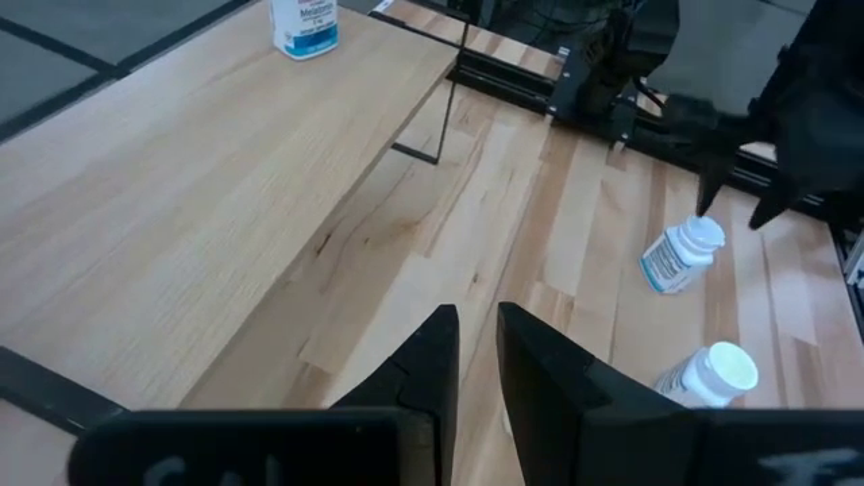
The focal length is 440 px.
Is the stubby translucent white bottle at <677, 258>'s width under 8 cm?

Yes

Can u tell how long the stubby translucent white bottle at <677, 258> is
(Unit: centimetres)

9.0 cm

